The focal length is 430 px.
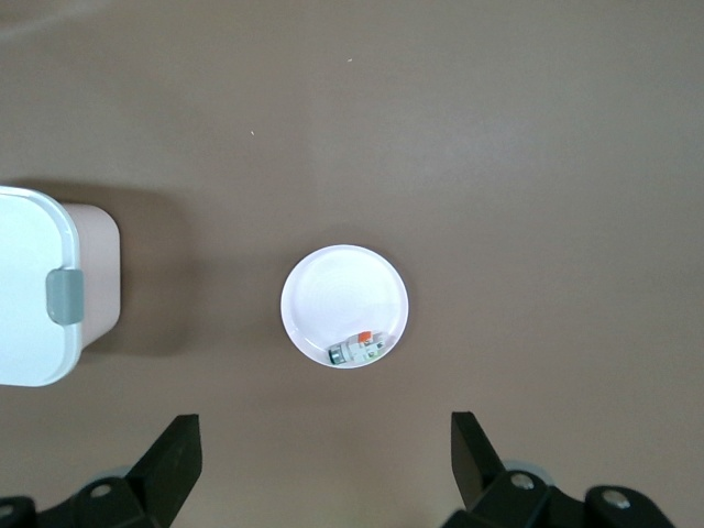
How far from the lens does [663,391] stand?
0.634 m

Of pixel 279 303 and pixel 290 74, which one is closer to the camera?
pixel 290 74

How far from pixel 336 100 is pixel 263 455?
55.8 cm

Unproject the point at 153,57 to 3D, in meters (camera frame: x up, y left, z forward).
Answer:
(0.292, 0.282, 0.591)

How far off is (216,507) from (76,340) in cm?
38.4

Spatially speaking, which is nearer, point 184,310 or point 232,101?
point 232,101

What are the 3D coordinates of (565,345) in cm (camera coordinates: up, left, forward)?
(-11.9, -31.5, 63.0)

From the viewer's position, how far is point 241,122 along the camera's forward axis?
0.600 metres

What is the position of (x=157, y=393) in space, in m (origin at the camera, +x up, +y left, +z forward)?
(-0.203, 0.313, 0.675)

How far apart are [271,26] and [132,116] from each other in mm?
235

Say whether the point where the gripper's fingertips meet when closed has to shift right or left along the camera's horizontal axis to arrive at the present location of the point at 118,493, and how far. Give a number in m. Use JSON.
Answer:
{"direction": "left", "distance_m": 0.047}

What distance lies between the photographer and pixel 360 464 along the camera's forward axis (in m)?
0.678

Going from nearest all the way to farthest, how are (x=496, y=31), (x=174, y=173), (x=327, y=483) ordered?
(x=496, y=31) < (x=174, y=173) < (x=327, y=483)

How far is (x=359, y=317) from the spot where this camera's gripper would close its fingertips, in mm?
469

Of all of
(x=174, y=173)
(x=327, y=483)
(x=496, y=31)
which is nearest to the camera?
(x=496, y=31)

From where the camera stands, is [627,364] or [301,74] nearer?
[301,74]

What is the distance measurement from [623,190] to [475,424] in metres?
0.585

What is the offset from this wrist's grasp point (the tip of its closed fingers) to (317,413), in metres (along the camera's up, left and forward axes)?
(-0.171, 0.047, 0.503)

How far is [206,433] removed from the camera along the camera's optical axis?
2.238ft

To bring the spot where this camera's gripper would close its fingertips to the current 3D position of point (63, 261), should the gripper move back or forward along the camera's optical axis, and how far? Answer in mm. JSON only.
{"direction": "forward", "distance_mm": 323}

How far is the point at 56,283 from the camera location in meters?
0.487

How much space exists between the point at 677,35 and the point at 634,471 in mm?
631

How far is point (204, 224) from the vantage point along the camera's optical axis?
0.627 m

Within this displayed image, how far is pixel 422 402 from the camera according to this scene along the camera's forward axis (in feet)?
2.148

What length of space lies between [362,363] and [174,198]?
0.366 metres

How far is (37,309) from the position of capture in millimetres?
494

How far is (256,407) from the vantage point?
2.199 feet
